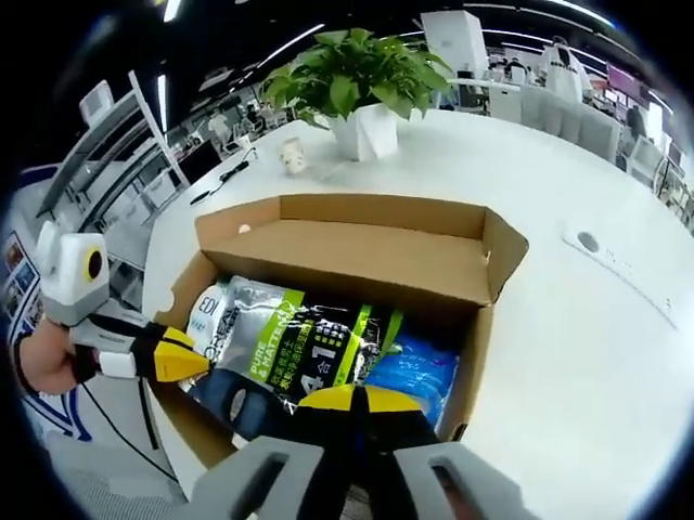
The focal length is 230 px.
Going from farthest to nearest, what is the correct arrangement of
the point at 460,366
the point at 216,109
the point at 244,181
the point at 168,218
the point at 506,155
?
the point at 216,109 > the point at 168,218 > the point at 244,181 > the point at 506,155 > the point at 460,366

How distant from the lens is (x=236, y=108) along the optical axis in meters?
4.03

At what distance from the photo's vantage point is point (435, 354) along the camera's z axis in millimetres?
129

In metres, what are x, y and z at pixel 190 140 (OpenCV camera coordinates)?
(-4.347, -3.628, 3.885)

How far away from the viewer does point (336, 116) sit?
359 millimetres

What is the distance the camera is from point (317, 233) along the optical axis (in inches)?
9.74

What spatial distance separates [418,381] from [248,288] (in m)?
0.15

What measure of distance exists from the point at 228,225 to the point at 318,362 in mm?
226

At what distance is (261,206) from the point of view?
0.30 m

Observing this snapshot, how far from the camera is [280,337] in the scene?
150 millimetres

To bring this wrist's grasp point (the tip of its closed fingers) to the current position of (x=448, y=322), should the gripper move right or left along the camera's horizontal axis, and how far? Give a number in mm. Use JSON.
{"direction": "right", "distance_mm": 43}

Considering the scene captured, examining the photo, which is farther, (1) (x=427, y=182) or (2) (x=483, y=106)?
(2) (x=483, y=106)

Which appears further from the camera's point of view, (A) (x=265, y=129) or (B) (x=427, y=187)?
(A) (x=265, y=129)

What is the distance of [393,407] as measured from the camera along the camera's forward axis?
0.08 meters

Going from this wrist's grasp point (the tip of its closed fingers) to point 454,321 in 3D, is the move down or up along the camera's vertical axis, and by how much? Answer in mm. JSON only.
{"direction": "up", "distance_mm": 31}

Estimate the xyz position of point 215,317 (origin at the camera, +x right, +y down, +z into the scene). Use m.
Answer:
(-0.133, 0.036, 0.181)

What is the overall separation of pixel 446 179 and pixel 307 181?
28.9 centimetres

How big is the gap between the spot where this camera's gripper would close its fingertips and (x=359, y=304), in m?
0.05

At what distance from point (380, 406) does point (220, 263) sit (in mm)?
227

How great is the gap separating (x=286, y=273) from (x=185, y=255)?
441 millimetres

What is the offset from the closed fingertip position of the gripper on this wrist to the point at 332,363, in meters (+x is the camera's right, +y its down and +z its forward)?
(-0.027, -0.003, 0.007)

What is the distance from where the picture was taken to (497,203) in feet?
0.92

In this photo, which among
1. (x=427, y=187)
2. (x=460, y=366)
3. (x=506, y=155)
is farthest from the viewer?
(x=506, y=155)

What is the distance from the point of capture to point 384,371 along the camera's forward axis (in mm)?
127

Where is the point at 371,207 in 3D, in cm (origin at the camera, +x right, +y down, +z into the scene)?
(1.7, -8.9, 27.2)

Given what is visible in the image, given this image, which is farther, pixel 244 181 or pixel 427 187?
pixel 244 181

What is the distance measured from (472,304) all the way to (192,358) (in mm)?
194
